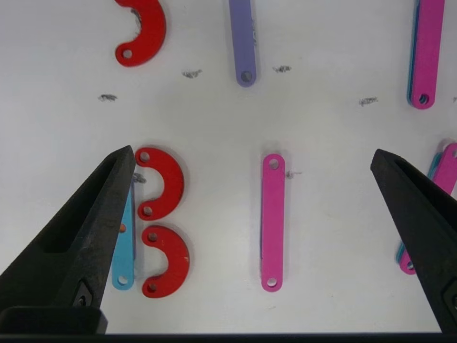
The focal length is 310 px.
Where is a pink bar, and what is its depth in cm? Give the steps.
Position in the image: (272, 221)
Edges: (271, 291), (273, 154)
Apparent span = sqrt((273 - 271)^2 + (291 - 154)^2) = 137 px
Real span ≈ 13.0 cm
Depth = focal length * real span / apparent span = 310 * 13.0 / 137 = 29.4 cm
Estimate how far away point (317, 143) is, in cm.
28.9
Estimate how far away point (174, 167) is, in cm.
28.1
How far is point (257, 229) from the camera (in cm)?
29.7
